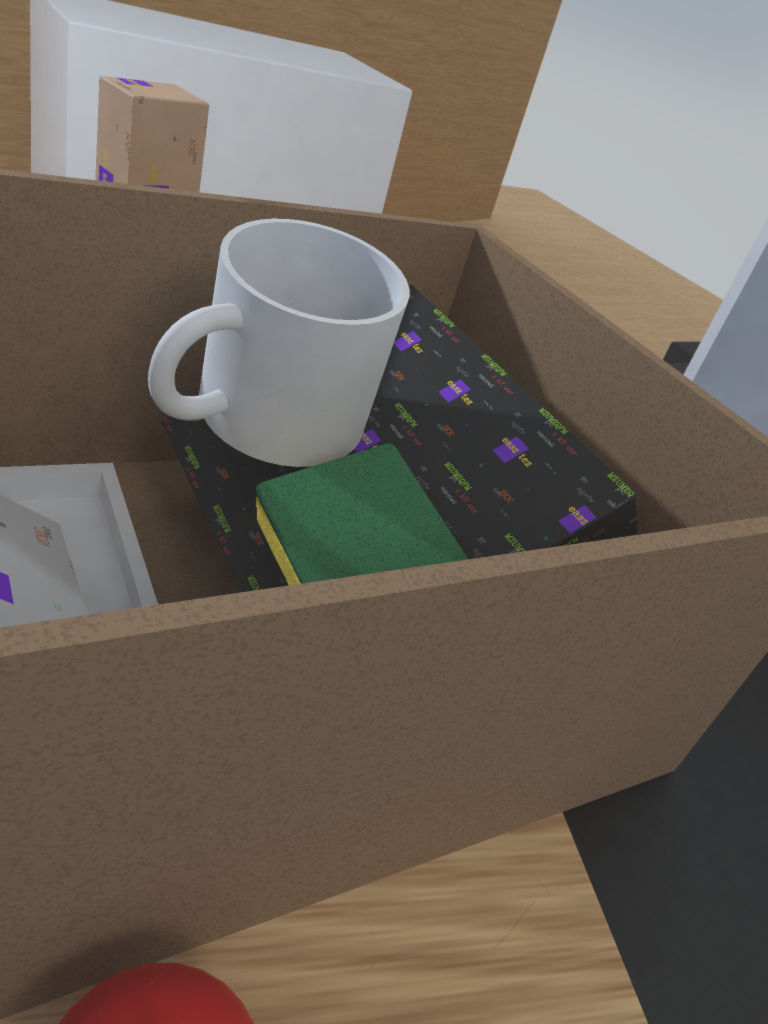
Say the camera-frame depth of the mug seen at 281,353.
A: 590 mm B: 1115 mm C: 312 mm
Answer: C
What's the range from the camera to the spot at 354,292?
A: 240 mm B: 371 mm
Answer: B
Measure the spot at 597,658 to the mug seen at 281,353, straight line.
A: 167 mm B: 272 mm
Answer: A
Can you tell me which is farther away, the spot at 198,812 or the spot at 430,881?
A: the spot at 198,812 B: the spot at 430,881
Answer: B
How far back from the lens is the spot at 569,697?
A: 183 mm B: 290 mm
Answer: B
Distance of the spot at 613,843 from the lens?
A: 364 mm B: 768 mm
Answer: A
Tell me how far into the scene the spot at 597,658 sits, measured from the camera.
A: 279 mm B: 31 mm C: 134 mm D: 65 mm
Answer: A
